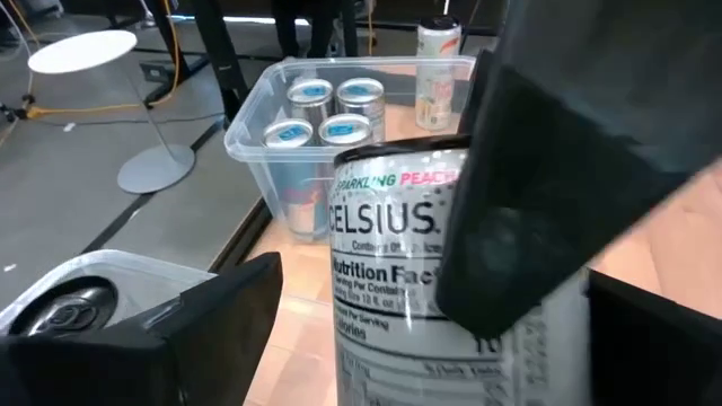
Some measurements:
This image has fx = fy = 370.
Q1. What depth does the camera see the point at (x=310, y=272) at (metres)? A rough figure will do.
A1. The point at (x=310, y=272) sits about 0.41 metres away.

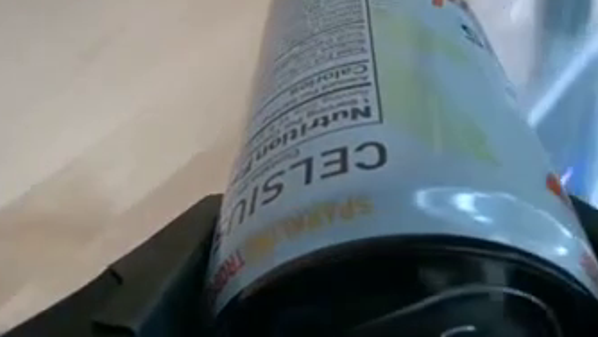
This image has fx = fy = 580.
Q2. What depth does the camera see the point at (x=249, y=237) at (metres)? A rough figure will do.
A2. The point at (x=249, y=237) sits about 0.08 metres away.

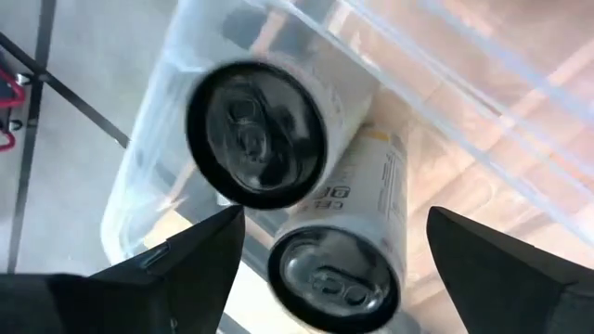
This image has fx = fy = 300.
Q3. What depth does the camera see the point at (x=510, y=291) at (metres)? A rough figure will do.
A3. The point at (x=510, y=291) sits about 0.07 metres away.

